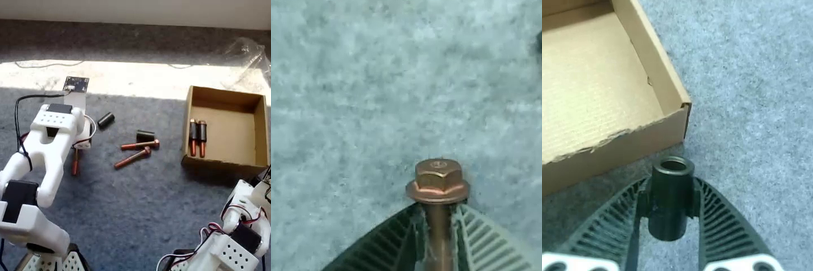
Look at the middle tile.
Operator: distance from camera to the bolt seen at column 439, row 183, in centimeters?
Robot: Approximately 11.4 centimeters.
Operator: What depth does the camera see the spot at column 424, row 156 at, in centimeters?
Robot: 12.9 centimeters.
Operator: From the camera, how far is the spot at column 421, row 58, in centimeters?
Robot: That's 12.2 centimeters.
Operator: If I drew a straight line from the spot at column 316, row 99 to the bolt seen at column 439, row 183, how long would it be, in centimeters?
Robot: approx 5.0 centimeters
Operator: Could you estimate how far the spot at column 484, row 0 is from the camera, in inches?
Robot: I'd say 4.6 inches.
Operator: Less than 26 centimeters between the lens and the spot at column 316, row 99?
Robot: yes
